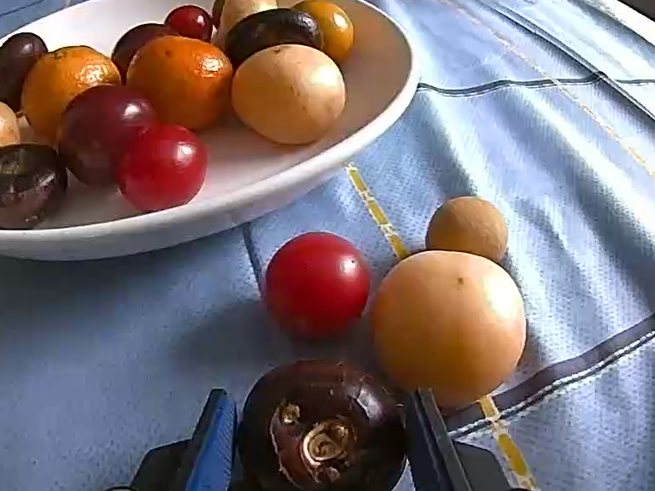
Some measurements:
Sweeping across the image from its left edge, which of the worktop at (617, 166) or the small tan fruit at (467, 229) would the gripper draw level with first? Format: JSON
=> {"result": "the small tan fruit"}
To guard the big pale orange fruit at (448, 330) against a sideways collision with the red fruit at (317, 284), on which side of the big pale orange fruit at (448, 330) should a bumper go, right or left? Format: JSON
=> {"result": "left"}
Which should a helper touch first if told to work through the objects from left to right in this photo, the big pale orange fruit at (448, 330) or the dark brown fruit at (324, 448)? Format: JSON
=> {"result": "the dark brown fruit"}
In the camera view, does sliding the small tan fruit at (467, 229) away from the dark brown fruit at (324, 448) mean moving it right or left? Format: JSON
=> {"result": "right"}
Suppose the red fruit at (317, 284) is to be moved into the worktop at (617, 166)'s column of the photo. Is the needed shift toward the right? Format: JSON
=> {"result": "yes"}
